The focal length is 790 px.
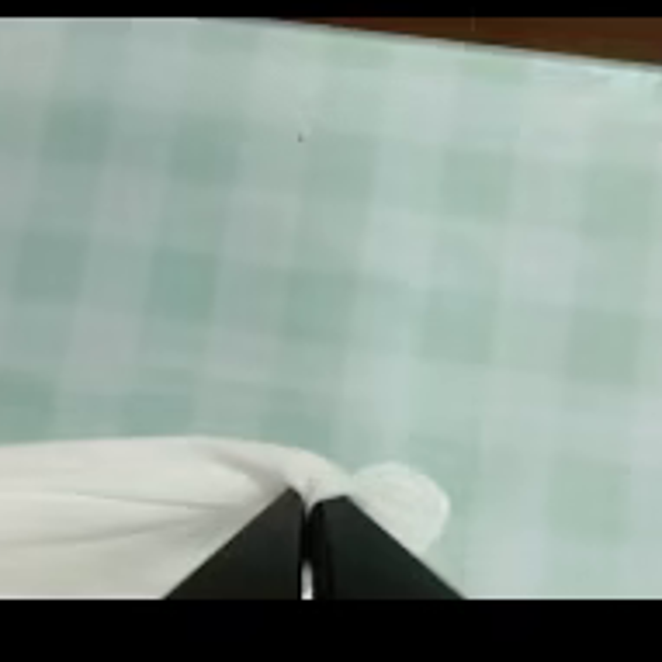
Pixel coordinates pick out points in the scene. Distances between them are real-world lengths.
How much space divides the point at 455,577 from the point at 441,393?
0.328 feet

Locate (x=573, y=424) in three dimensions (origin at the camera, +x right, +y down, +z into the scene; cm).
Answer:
(13.4, 5.2, 44.3)

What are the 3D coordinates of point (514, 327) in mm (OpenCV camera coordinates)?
(104, -2, 453)

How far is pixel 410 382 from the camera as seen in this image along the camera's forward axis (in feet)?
1.47

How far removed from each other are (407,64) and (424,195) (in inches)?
3.15

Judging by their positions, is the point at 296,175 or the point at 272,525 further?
the point at 296,175

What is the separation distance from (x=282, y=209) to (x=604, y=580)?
272 millimetres

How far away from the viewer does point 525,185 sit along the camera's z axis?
464mm

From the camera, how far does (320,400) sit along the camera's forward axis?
0.45m

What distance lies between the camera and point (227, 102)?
475mm

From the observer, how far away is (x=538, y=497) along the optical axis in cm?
43.7

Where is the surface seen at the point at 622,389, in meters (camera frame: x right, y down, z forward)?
(0.161, 0.033, 0.445)

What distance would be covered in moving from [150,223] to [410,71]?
0.18 m

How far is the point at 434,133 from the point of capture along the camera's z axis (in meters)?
0.47

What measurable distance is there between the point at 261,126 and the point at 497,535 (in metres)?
0.27

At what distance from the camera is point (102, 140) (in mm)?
473

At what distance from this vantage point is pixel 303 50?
1.570 feet

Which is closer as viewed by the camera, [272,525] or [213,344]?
[272,525]

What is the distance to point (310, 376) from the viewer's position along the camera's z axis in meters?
0.45
